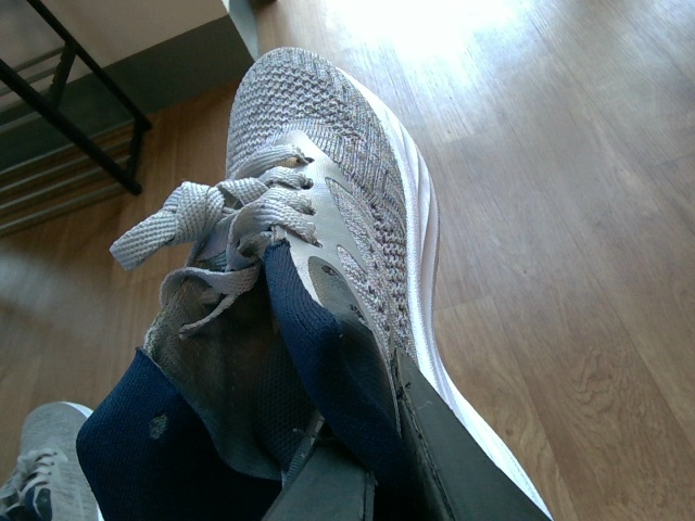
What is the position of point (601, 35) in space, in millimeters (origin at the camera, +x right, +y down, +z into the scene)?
(420, -381, 708)

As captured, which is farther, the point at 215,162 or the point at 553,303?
the point at 215,162

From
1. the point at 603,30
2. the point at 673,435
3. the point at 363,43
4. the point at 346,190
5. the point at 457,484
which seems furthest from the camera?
the point at 363,43

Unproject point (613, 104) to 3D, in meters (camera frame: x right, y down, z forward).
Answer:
(0.389, -0.235, 0.626)

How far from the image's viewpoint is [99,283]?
2.407 ft

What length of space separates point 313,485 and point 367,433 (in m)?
0.012

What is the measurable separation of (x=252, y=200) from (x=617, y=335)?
1.671ft

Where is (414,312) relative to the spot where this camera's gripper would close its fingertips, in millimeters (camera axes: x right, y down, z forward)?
(13, -8, 36)

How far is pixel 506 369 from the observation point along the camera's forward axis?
49.5 cm

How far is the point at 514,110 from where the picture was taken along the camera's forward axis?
2.191 feet

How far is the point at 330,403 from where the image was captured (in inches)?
2.60

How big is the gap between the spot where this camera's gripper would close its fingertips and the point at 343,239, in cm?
3.0

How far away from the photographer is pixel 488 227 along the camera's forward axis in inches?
22.93

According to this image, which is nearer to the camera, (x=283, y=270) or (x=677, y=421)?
(x=283, y=270)

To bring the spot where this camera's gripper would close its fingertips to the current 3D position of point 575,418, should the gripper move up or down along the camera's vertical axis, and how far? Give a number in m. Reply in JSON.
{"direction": "down", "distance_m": 0.142}

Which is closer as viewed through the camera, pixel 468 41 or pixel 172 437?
pixel 172 437

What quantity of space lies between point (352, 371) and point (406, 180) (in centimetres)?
10.8

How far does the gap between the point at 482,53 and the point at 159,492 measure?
84.2 cm

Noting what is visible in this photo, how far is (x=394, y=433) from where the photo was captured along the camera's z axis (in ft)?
0.218

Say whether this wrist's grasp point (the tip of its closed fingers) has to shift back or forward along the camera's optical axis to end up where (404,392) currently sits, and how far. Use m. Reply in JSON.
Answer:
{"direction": "back", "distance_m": 0.022}

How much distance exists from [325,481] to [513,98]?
738mm

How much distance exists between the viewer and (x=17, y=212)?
0.905 metres

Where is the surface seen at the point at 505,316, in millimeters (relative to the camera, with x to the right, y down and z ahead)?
(191, 62, 521)

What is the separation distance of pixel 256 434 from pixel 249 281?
0.037 metres

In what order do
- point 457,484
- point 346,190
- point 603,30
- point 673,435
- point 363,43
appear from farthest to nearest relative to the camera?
point 363,43
point 603,30
point 673,435
point 346,190
point 457,484

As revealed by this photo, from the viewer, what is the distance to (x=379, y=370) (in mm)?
71

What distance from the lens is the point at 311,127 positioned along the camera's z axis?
158 millimetres
